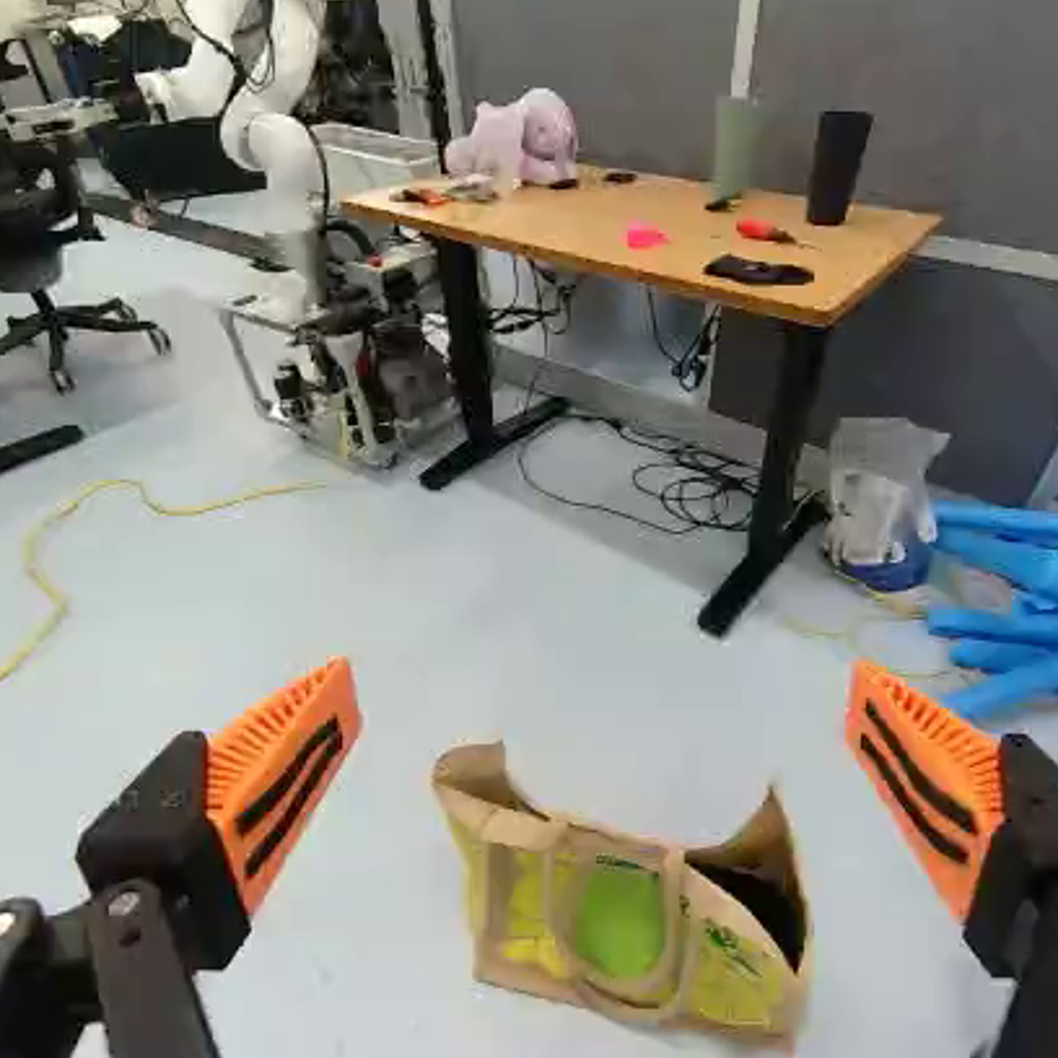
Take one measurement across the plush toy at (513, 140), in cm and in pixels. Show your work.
Physical size ≈ 25.6 cm
Endpoints: (448, 153), (573, 130)
Apparent size = √((573 - 448)² + (153 - 130)²) = 127 px
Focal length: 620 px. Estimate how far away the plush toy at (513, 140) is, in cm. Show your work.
Depth = focal length × physical size / apparent size = 620 × 25.6 / 127 = 125.0 cm
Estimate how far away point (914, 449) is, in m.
1.255
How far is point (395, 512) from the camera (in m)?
1.620
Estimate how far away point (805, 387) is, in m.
1.119
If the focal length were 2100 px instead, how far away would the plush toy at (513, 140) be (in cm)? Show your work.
Depth = focal length × physical size / apparent size = 2100 × 25.6 / 127 = 423.3 cm
